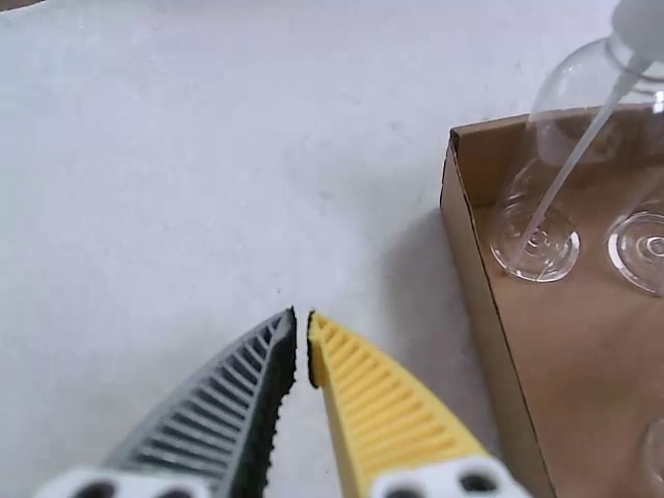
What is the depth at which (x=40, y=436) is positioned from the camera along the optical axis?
0.172 metres

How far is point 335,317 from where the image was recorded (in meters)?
0.182

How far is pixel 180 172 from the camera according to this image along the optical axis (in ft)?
0.702

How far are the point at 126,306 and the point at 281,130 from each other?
0.337 ft

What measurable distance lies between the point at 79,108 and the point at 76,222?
0.064 meters

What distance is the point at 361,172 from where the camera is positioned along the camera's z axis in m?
0.208

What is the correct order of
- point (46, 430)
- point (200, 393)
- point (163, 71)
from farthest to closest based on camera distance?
point (163, 71)
point (46, 430)
point (200, 393)

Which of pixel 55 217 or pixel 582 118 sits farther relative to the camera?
pixel 55 217

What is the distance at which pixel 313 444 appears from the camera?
16.4 cm

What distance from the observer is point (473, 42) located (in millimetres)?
233

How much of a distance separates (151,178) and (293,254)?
76 mm

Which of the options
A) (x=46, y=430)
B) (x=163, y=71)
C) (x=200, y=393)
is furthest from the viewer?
(x=163, y=71)

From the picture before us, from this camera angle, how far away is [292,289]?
0.616 ft

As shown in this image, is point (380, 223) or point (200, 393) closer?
point (200, 393)

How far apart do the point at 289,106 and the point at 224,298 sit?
98 mm

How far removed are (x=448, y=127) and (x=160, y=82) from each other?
0.142m

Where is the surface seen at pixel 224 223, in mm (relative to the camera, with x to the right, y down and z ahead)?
(-41, -9, 202)

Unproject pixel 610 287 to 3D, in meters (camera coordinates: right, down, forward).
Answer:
(0.112, 0.017, 0.184)

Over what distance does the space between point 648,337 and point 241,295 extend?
0.155 metres

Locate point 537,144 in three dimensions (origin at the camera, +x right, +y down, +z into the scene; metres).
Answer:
(0.066, -0.031, 0.146)

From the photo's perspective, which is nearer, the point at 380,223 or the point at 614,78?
the point at 614,78

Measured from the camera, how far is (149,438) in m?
0.085

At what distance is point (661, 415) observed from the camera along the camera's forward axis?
0.163 meters
